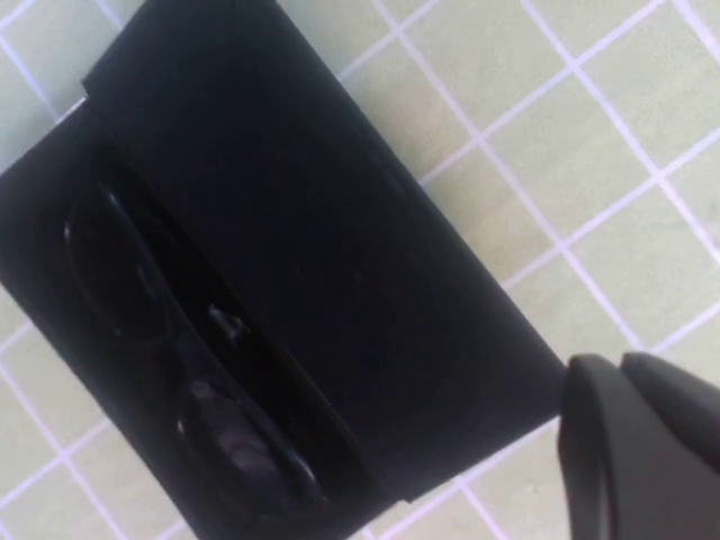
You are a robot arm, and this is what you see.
What's the distance to the case near (339, 249) from the camera position, in centimeters? -> 20.0 centimetres
Judging by depth only, is the spot at pixel (80, 197) nearer to the viewer than the spot at pixel (440, 295)? Yes or no? -> No
In this picture, how far from the camera is the spot at pixel (200, 137), in centimeters? -> 20.9 centimetres
At what distance from the camera does the spot at pixel (131, 21) appear, in centimeters? -> 20.8 centimetres
